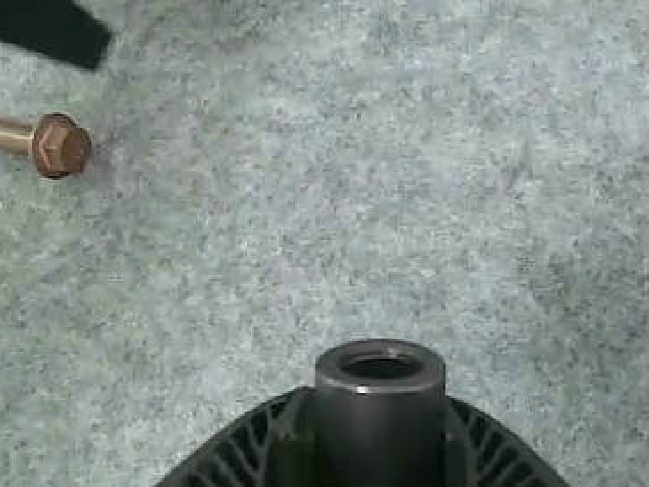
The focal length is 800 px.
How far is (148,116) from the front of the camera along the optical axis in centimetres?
27.5

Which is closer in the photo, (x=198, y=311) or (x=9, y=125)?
(x=198, y=311)

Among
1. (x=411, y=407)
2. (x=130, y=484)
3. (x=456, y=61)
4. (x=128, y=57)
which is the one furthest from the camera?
(x=128, y=57)

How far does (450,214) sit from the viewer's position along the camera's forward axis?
23.6 cm

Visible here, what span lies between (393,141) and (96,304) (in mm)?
104

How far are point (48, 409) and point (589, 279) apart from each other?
0.532ft

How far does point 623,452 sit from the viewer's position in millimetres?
200

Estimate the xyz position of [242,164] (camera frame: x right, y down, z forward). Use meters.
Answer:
(-0.025, -0.025, 0.260)

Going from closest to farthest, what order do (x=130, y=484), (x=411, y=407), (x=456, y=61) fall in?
1. (x=411, y=407)
2. (x=130, y=484)
3. (x=456, y=61)

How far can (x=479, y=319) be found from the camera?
0.730 ft

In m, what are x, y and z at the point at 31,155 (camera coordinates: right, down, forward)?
(-0.090, -0.027, 0.265)

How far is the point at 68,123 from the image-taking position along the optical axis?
0.872 ft

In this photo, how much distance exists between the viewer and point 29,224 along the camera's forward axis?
10.70 inches

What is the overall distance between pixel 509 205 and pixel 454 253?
22 mm

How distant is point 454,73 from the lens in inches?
9.93

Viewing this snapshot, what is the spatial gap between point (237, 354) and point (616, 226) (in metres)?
0.116

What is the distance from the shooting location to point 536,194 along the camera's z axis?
9.10 inches

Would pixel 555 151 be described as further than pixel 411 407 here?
Yes

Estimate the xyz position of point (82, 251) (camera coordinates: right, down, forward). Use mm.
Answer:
(-75, 3, 263)

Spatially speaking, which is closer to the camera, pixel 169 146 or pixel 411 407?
pixel 411 407

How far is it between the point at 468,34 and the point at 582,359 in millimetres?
111

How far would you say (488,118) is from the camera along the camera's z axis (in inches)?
9.60

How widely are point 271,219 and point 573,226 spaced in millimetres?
91
